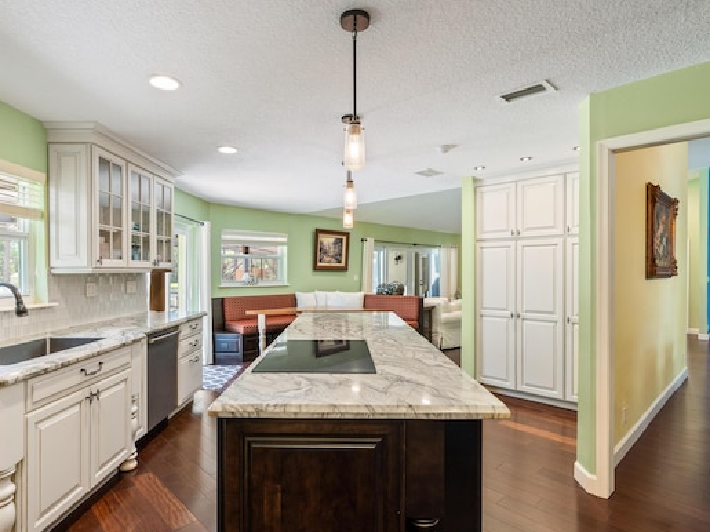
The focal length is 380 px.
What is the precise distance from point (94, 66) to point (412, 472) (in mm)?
2253

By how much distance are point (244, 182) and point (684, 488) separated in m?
4.39

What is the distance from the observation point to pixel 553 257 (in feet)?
11.9

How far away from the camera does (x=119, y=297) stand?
3255mm

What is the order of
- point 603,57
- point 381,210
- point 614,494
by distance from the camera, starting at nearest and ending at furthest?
point 603,57
point 614,494
point 381,210

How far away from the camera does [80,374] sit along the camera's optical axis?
76.2 inches

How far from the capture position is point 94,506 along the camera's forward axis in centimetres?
204

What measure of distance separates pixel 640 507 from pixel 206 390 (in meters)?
3.71

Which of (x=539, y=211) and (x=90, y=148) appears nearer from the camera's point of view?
(x=90, y=148)

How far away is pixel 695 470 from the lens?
8.10ft

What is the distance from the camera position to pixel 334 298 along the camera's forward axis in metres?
6.77

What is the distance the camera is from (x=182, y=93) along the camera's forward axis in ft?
6.96

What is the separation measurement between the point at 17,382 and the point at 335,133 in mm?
2283

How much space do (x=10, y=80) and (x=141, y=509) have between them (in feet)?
7.83

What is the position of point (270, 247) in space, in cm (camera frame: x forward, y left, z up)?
(655, 146, 32)

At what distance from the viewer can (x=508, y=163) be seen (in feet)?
11.6

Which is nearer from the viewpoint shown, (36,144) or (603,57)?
(603,57)

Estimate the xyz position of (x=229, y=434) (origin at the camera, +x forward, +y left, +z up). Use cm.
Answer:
(114, 38, -52)

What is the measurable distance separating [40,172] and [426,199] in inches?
176

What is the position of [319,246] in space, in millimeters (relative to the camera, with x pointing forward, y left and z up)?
(7143, 684, 372)

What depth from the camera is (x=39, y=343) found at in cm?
231

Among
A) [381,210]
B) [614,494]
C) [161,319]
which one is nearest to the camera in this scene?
[614,494]

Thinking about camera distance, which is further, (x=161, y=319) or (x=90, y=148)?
(x=161, y=319)
